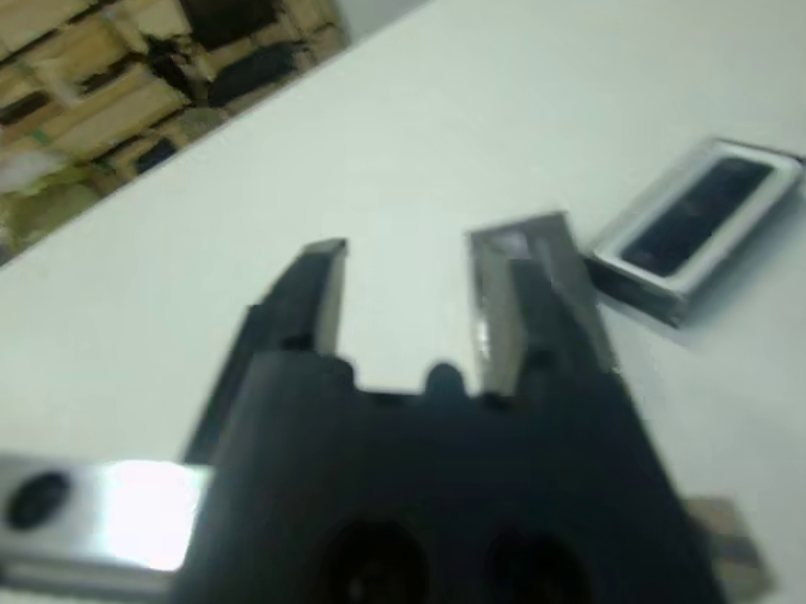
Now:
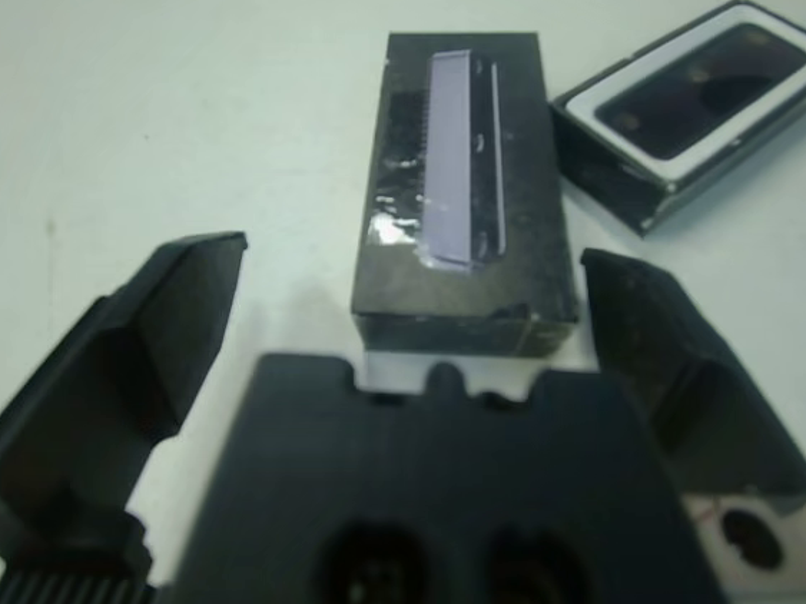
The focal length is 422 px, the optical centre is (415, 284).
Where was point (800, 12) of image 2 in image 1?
[782, 117]
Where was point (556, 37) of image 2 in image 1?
[583, 191]
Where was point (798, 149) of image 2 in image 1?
[795, 235]
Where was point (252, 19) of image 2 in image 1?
[372, 224]
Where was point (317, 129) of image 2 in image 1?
[429, 292]
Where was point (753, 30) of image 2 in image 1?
[728, 162]
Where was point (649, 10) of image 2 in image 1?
[651, 152]
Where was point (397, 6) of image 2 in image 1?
[465, 193]
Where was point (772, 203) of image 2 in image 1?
[779, 284]
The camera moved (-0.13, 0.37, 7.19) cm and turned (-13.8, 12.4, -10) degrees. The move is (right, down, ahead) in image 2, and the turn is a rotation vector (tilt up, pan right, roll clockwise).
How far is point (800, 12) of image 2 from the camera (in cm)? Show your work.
Match in image 1: (782, 117)
Lens distortion: too large to triangulate
Depth by eye ≈ 19.8 cm
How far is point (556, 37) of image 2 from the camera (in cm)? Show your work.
Match in image 1: (583, 191)
Lens distortion: small
Corrected for the turn = (583, 191) rotated by (13.8, -12.4, 10) degrees = (515, 111)
Disparity in y = 111 - 37 = 74 px
Pixels from centre = 111 - 284 = -173 px
Depth = (focal length × move down - pixels from centre × move ahead) / disparity = (422 × 0.37 - (-173) × 7.19) / 74 = (156.14 - (-1243.87)) / 74 = 1400.01 / 74 = 18.9 cm
